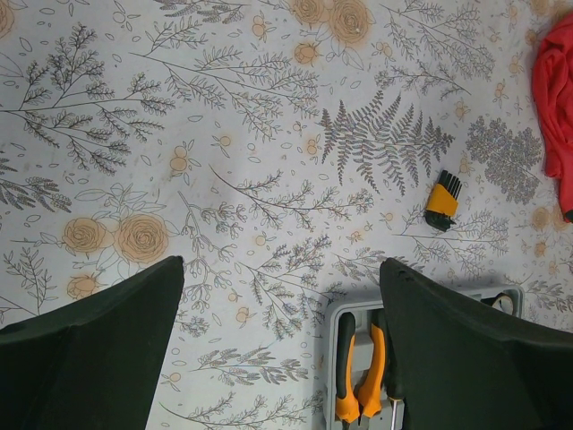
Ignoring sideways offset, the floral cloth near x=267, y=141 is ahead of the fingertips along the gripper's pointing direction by 0.163 m.
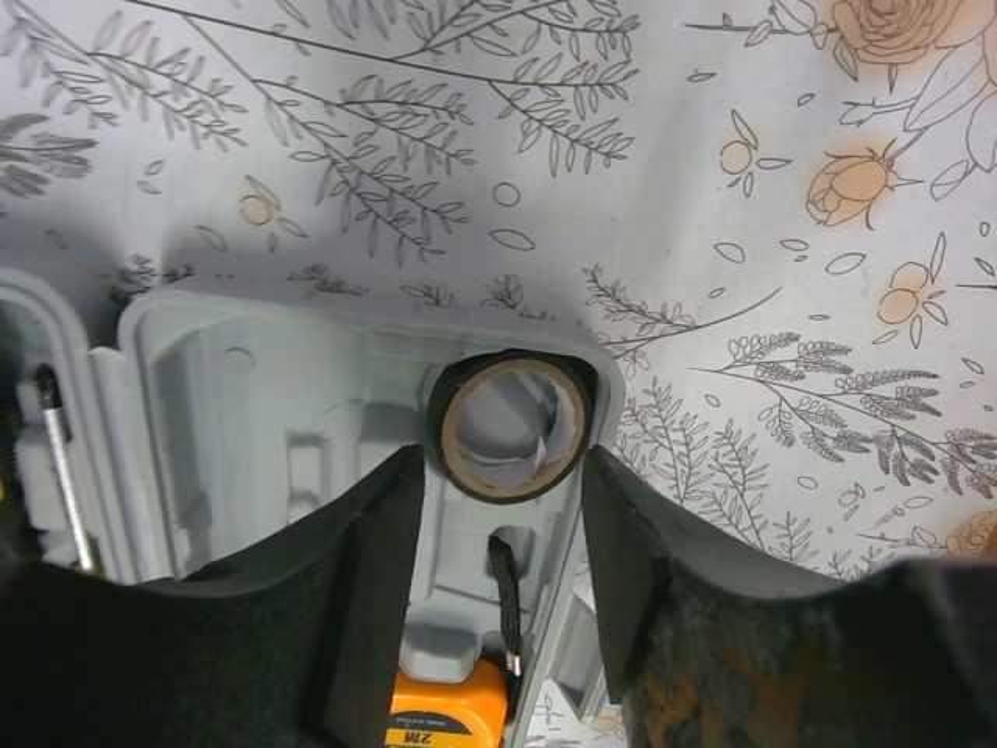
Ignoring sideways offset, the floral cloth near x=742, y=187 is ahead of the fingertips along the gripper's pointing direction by 0.050 m.
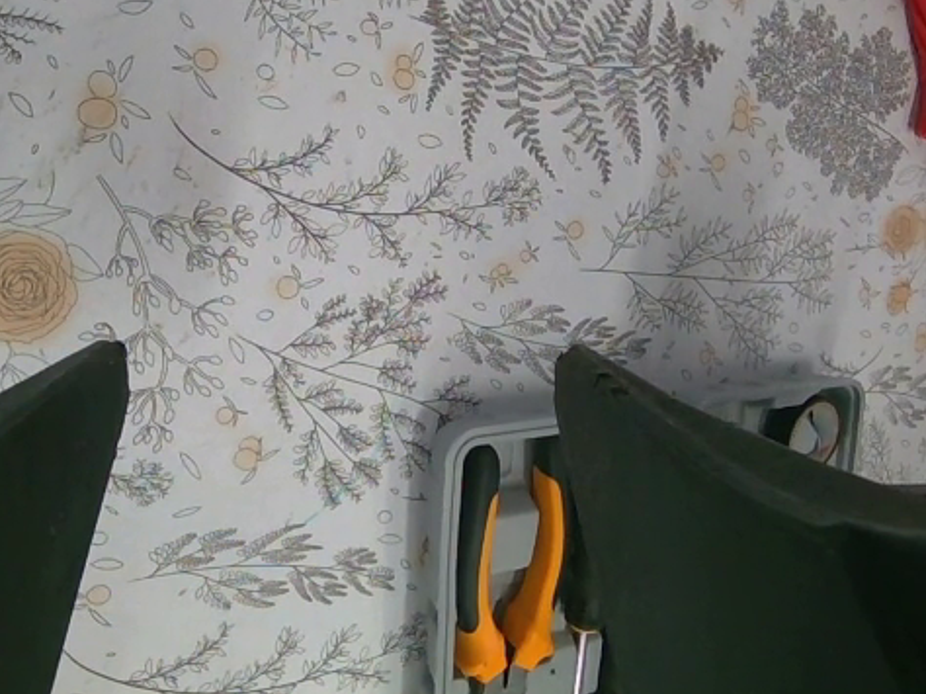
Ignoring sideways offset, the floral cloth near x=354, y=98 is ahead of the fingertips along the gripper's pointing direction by 0.155 m.
